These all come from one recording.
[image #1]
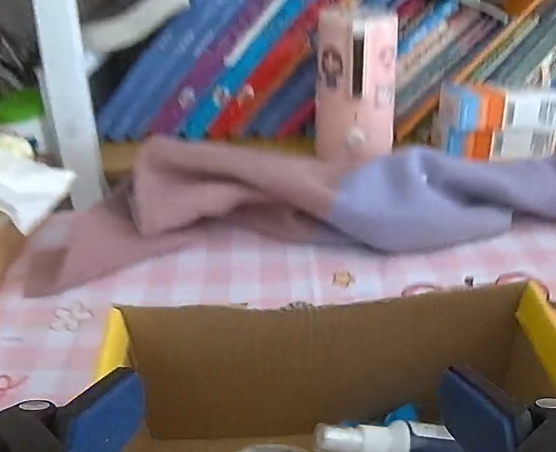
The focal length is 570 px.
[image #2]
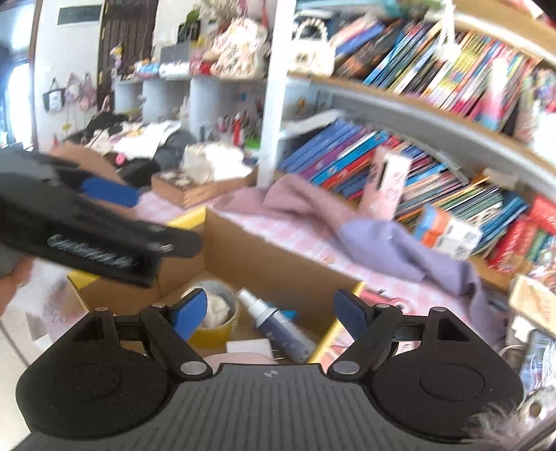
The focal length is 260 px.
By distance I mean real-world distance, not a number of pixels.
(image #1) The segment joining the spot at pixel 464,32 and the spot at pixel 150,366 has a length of 51 cm.
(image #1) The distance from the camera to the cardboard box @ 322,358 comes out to 31 cm.
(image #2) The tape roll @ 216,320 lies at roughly 30 cm from the camera.
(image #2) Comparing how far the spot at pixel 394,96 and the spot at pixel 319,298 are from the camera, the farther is the spot at pixel 394,96.
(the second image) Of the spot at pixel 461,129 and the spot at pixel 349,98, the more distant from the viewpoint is the spot at pixel 349,98.
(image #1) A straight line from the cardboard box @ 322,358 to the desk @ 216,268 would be 22 cm long.
